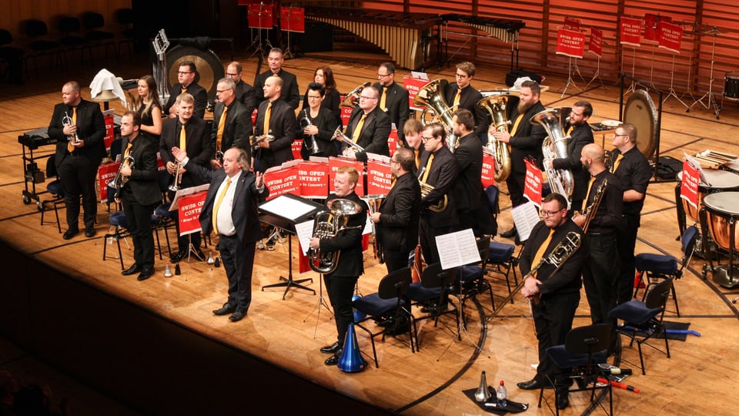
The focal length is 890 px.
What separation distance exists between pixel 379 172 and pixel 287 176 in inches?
35.5

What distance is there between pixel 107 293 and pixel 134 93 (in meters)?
7.62

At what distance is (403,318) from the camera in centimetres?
750

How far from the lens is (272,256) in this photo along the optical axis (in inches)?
362

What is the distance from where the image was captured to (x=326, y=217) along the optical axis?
22.4 ft

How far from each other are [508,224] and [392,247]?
121 inches

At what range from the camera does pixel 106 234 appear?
9359 millimetres

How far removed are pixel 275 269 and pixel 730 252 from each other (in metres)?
4.32

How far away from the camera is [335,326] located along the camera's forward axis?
769cm

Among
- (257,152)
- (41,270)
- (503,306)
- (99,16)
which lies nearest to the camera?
(41,270)

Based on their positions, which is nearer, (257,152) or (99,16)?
(257,152)

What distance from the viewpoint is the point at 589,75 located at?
1656 centimetres

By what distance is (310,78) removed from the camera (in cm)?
1634

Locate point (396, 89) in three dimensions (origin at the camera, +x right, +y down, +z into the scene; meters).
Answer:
(0.31, -1.35, 10.10)

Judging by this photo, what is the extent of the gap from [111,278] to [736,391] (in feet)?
18.7

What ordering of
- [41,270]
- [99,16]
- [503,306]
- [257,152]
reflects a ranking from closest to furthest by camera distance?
[41,270] < [503,306] < [257,152] < [99,16]

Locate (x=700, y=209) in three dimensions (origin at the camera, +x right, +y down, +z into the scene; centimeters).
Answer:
(323, 2, 865)

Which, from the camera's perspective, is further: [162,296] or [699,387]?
[162,296]

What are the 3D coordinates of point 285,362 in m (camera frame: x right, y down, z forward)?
(-0.67, 1.24, 7.11)

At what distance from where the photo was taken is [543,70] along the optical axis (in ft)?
55.9

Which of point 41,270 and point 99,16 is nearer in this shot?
point 41,270

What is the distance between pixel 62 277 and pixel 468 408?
10.1 feet

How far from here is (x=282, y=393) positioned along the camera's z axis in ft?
16.5
